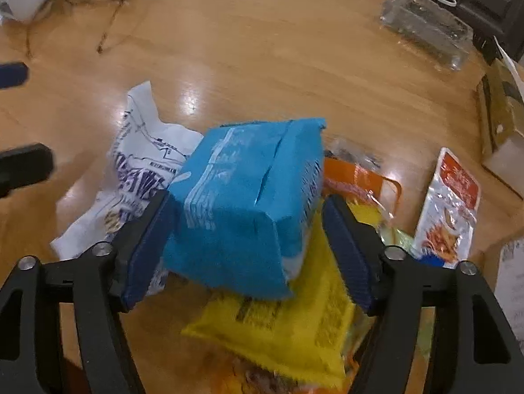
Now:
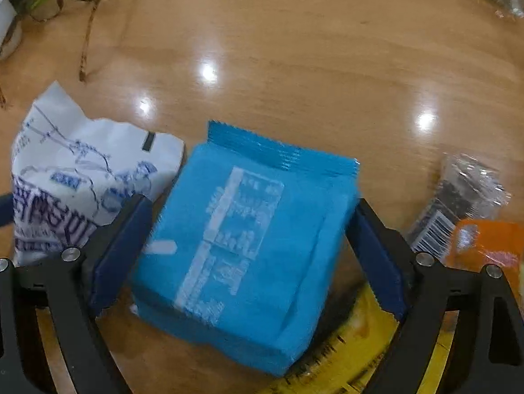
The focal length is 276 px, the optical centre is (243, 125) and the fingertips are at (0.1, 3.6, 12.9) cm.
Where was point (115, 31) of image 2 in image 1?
[130, 25]
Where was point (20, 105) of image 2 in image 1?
[43, 58]
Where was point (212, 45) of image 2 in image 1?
[195, 50]
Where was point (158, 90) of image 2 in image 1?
[152, 69]
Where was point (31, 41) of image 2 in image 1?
[58, 15]
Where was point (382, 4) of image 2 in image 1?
[321, 43]
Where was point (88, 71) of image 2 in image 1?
[104, 47]
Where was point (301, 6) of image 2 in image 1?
[265, 36]
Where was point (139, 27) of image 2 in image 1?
[147, 27]
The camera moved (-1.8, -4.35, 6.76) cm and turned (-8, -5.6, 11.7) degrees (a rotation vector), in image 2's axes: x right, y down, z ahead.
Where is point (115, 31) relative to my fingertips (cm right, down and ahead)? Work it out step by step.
Match in image 1: (130, 25)
Lens distortion: too large to triangulate
Depth ≈ 18.4 cm
Right of the camera ≈ -9.7 cm
Down from the camera ≈ -7.1 cm
Offset = (right, down, depth) - fingertips = (-9.7, -7.1, 18.4) - (0.1, 3.6, 12.9) = (-9.8, -10.7, 5.5) cm
Is that point where the fingertips would close? no
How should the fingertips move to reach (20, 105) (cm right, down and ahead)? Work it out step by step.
Match in image 1: (43, 58)
Lens distortion: significant, but it mostly cancels in the depth
Without the rotation = (43, 58) rotated by (8, 5.6, -11.7) degrees = (63, 60)
Shift in y = 60 - 105 = -45 px
Pixels from centre = 60 - 125 = -65 px
Depth = (focal length * move down - pixels from centre * move ahead) / shift = (276 * (-4.35) - (-65) * 6.76) / (-45) = (-1200.6 - (-439.4)) / (-45) = -761.2 / (-45) = 16.9 cm
Right of the camera ≈ -18.2 cm
Down from the camera ≈ -1.6 cm
Offset = (right, down, depth) - fingertips = (-18.2, -1.6, 16.9) - (0.1, 3.6, 12.9) = (-18.3, -5.2, 4.0) cm
Is that point where the fingertips would close? no
